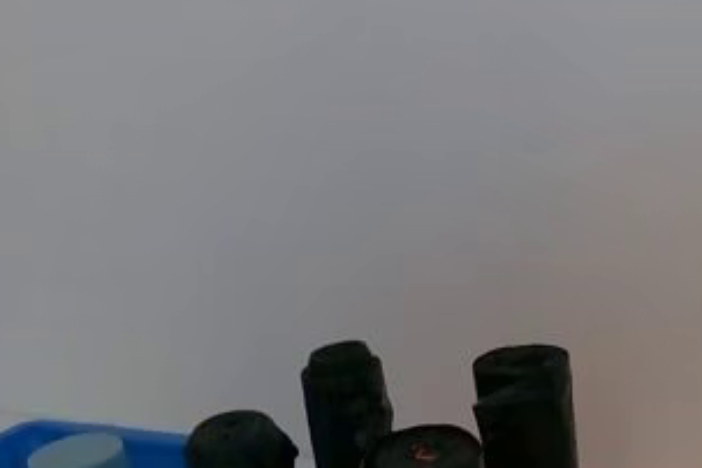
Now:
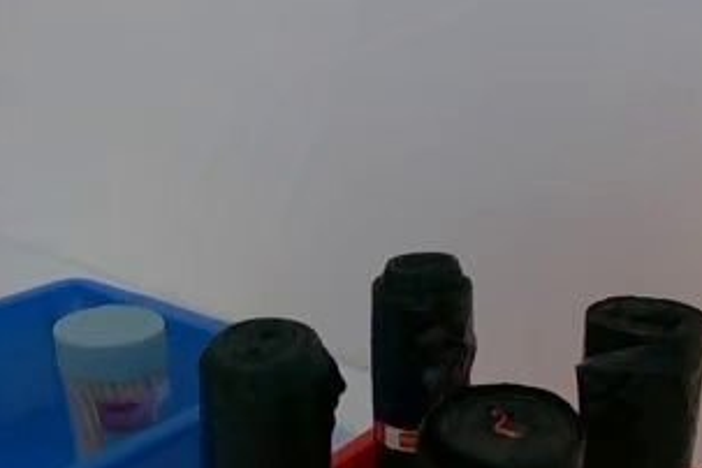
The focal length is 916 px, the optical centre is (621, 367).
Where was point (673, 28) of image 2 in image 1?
[507, 130]
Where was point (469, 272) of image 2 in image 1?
[376, 351]
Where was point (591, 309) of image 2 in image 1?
[476, 362]
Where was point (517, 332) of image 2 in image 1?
[426, 396]
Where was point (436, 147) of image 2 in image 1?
[330, 253]
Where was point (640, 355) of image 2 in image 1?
[520, 389]
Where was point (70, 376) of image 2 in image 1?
out of view
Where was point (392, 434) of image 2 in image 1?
out of view
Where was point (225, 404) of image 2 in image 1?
out of view
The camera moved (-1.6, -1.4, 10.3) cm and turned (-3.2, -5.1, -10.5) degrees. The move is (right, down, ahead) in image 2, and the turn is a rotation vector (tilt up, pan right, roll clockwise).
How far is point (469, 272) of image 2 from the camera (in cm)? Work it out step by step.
Same point in image 1: (376, 351)
Lens distortion: small
Without the rotation = (376, 351) rotated by (3.2, 5.1, 10.5) degrees = (472, 264)
Disparity in y = 264 - 272 = -8 px, too small to triangulate
Depth by eye ≈ 56.0 cm
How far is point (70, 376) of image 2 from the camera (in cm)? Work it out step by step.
Same point in image 1: out of view, so can't triangulate
Depth by eye ≈ 44.1 cm
